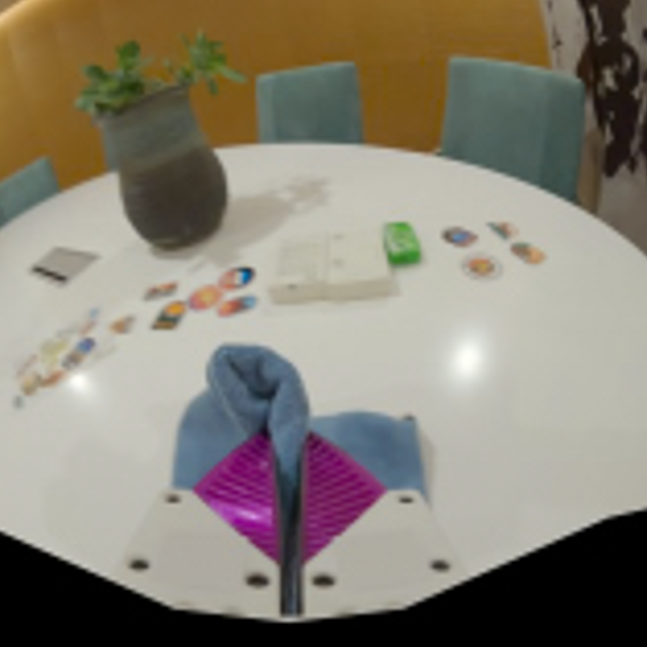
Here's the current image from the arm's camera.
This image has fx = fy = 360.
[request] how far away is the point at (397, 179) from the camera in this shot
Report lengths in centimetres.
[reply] 69.4 centimetres
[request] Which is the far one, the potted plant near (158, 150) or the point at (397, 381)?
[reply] the potted plant near (158, 150)
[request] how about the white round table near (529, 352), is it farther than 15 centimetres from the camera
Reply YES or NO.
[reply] YES
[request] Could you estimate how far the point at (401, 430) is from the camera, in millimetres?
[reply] 283 millimetres
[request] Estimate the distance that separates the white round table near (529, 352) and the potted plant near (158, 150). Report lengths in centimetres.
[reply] 59.0 centimetres
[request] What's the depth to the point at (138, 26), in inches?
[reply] 75.4 inches
